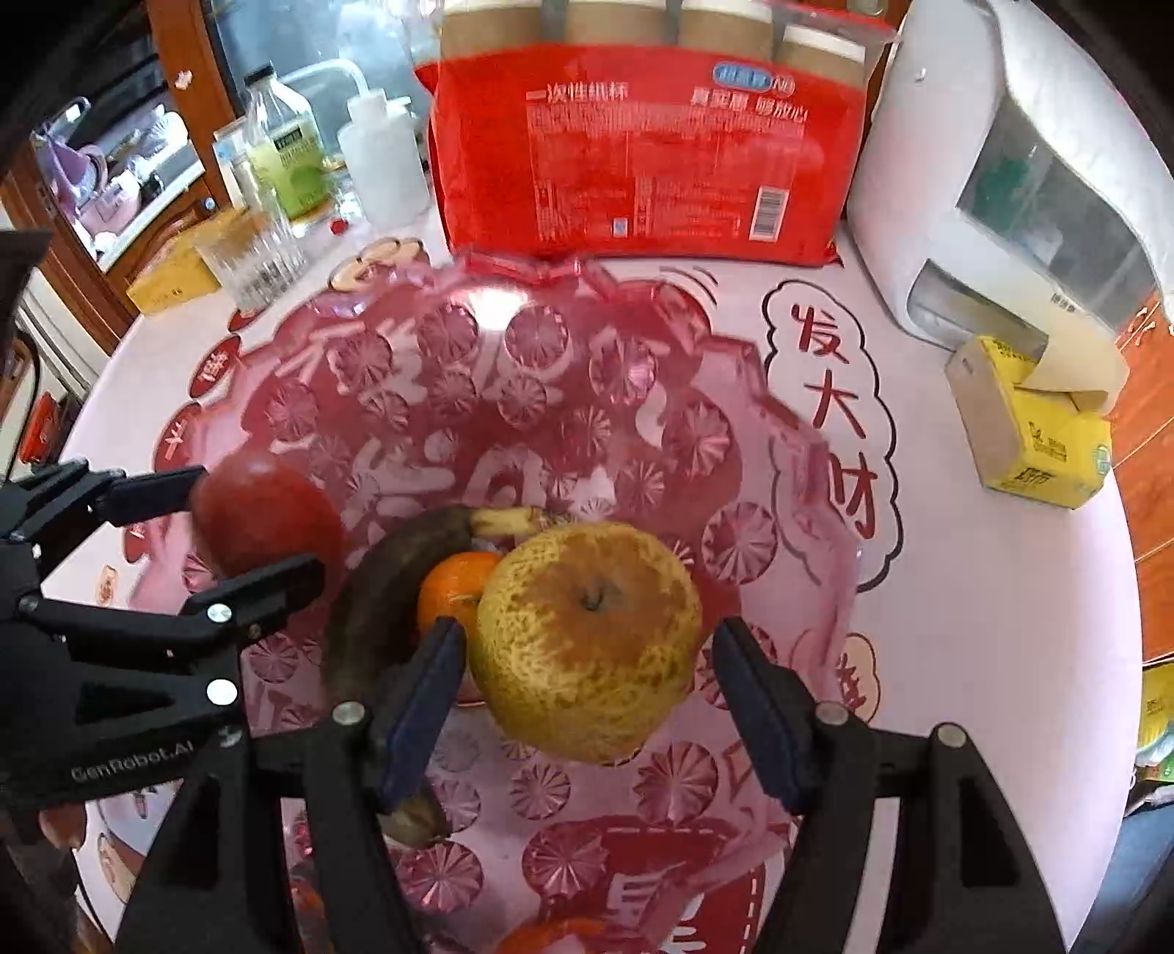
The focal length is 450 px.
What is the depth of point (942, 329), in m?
0.230
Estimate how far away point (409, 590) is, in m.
0.153
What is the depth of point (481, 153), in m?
0.190
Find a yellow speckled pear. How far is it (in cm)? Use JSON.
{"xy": [585, 647], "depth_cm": 10.2}
